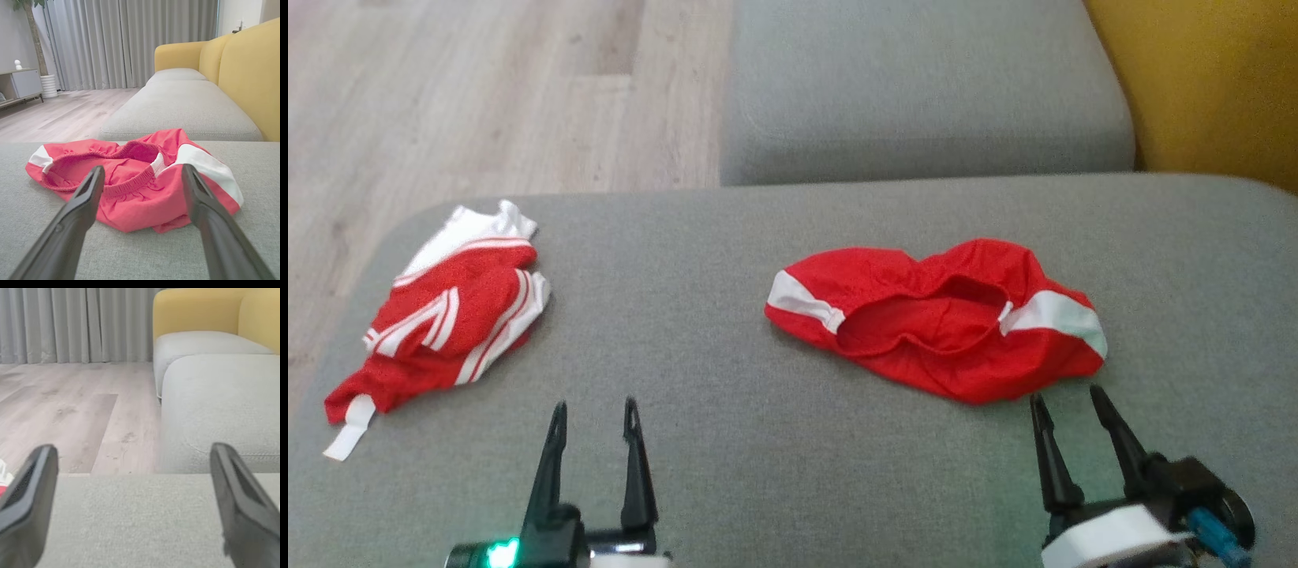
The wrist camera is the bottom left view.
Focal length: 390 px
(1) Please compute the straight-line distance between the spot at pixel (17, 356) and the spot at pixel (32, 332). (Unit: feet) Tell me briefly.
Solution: Estimated: 1.0 ft.
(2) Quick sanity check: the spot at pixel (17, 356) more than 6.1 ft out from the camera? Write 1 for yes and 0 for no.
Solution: 1
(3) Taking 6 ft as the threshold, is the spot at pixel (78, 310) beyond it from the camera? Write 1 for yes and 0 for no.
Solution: 1
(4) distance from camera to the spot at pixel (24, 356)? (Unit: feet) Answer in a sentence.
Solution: That's 12.6 ft.
